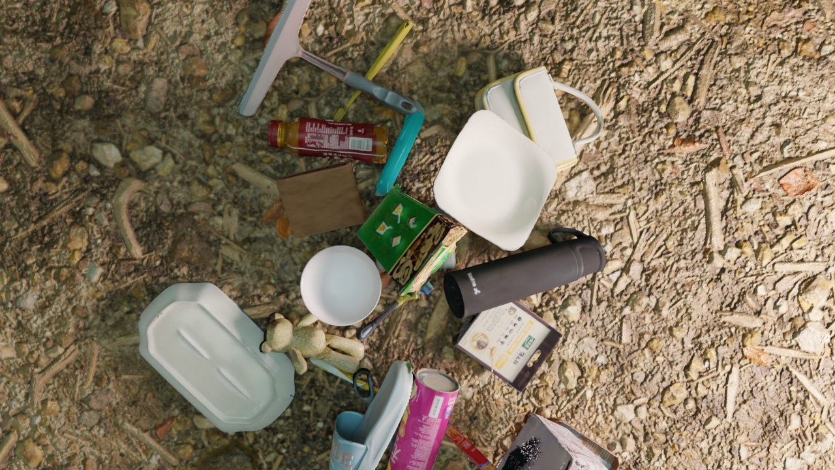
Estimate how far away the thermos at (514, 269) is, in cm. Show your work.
Opposite edges: (446, 301), (600, 242)
True span across the view ~ 24.5 cm
Span in the image = sqrt((600 - 446)**2 + (301 - 242)**2) = 165 px
Focal length ~ 600 px
Distance from the camera = focal length * true span / span in the image = 600 * 24.5 / 165 = 89.1 cm
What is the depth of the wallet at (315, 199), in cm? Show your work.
Opposite edges: (284, 212), (359, 193)
True span across the view ~ 11.7 cm
Span in the image = sqrt((359 - 284)**2 + (212 - 193)**2) = 77 px
Distance from the camera = focal length * true span / span in the image = 600 * 11.7 / 77 = 91.2 cm
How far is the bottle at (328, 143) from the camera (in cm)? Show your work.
Opposite edges: (267, 132), (387, 145)
True span across the view ~ 17.9 cm
Span in the image = sqrt((387 - 267)**2 + (145 - 132)**2) = 121 px
Distance from the camera = focal length * true span / span in the image = 600 * 17.9 / 121 = 88.8 cm
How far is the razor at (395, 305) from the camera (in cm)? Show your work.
Opposite edges: (355, 336), (431, 283)
True span across the view ~ 14.4 cm
Span in the image = sqrt((431 - 355)**2 + (336 - 283)**2) = 93 px
Distance from the camera = focal length * true span / span in the image = 600 * 14.4 / 93 = 92.9 cm
